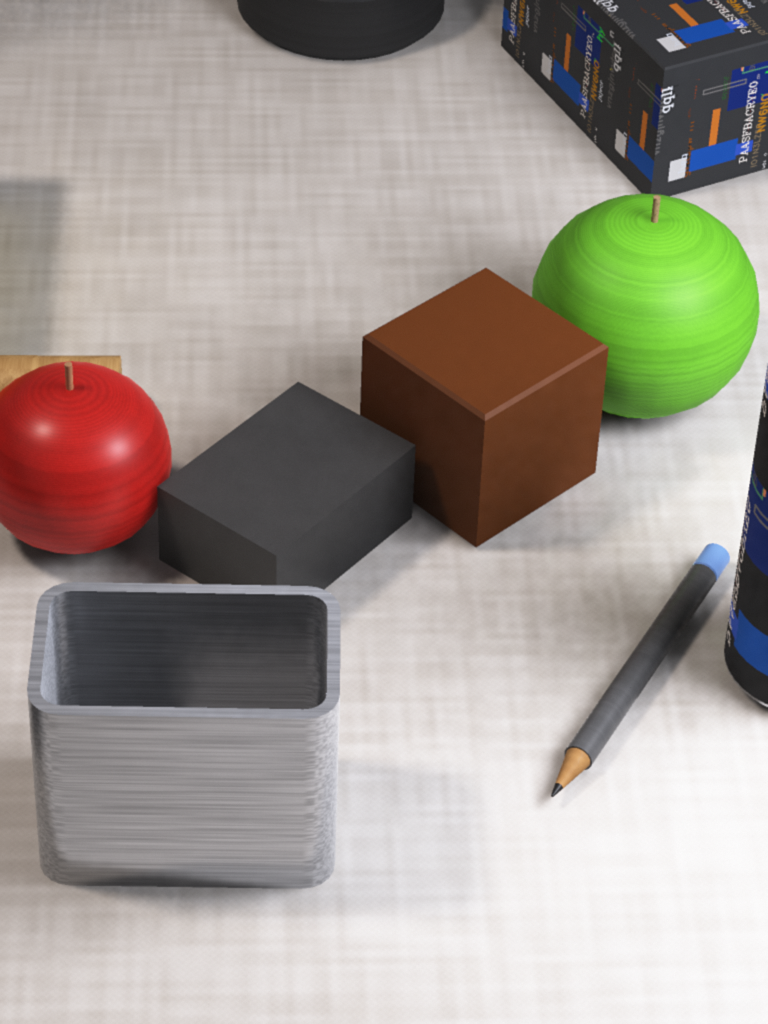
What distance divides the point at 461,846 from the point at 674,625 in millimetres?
117

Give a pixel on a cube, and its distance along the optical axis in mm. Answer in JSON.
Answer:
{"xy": [487, 402], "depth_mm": 960}

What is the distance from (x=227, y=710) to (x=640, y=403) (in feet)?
0.821

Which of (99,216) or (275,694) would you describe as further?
(99,216)

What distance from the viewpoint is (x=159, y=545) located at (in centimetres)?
98.1

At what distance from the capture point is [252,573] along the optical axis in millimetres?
954

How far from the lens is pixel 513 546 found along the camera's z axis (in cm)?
99.6

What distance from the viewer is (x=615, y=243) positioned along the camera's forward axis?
1.006 metres

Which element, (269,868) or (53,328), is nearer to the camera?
(269,868)

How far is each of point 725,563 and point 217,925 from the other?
0.230 m

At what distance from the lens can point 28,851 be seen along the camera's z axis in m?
0.886

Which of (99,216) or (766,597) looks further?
(99,216)

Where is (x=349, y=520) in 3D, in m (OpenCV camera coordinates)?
(-0.012, 0.003, 0.969)

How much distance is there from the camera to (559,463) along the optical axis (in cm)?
100.3

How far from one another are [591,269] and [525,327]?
3.5 centimetres

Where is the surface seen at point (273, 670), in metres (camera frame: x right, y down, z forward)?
(-0.034, 0.049, 0.889)

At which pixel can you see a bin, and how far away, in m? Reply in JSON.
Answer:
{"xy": [185, 762], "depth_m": 0.841}

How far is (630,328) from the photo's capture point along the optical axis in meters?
0.999

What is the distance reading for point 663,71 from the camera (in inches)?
43.64
